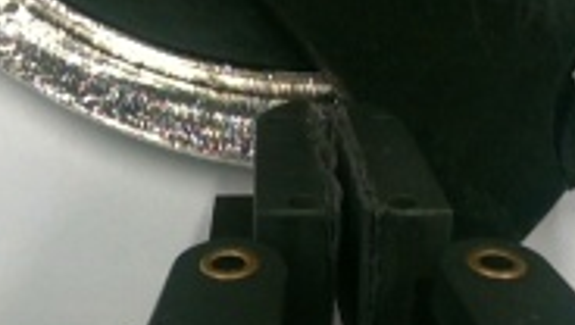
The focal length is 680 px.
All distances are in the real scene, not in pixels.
Question: I want to know how far point (54, 154) is from point (160, 154).
Answer: My estimate is 2.0 centimeters.

Question: I want to know how far point (192, 60) is from point (73, 135).
Answer: My estimate is 2.6 centimeters.

Question: I want to know how far point (460, 145) is from point (276, 198).
Answer: My estimate is 3.4 centimeters.

Question: Give me the depth of point (160, 154).
Answer: 11.0 centimeters or so.

